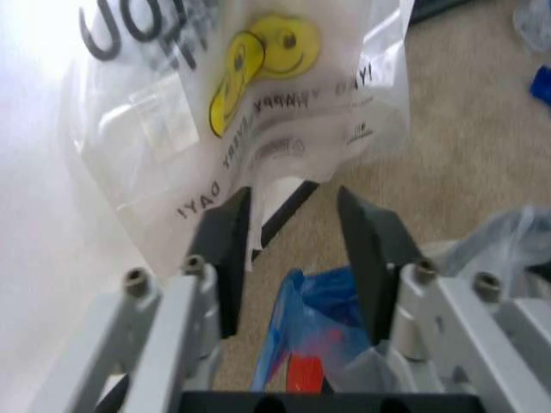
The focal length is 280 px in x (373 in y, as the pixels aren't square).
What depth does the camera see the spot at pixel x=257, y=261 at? About 61.9 cm from the camera.
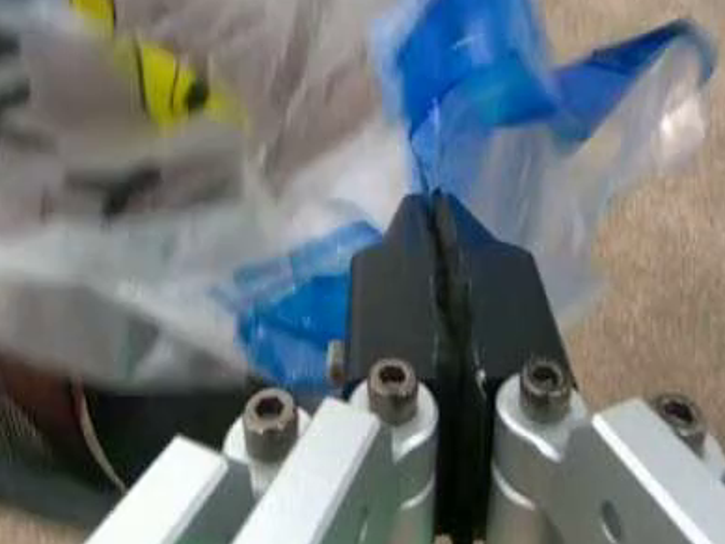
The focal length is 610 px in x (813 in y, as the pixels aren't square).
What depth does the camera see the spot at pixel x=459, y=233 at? About 12.2 cm from the camera.
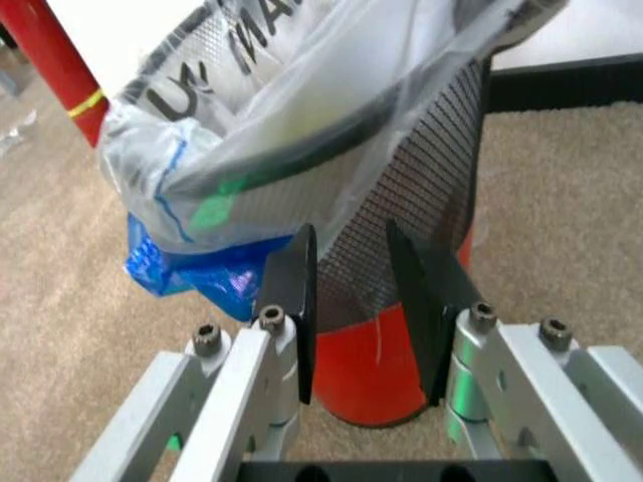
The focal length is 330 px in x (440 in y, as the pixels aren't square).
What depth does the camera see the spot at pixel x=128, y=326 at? About 49.5 cm from the camera.
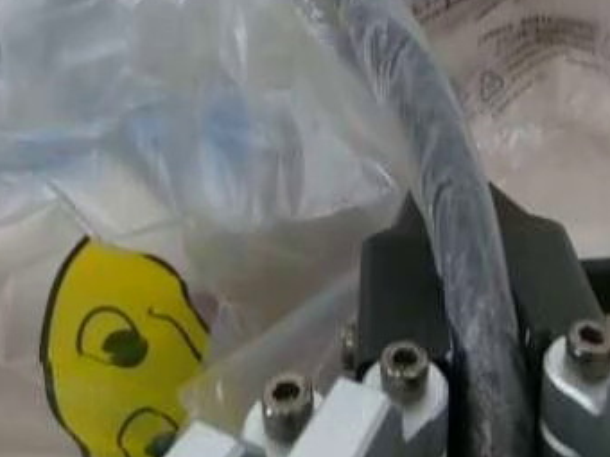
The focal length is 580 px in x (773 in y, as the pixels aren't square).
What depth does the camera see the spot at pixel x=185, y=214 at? About 17.7 cm from the camera.
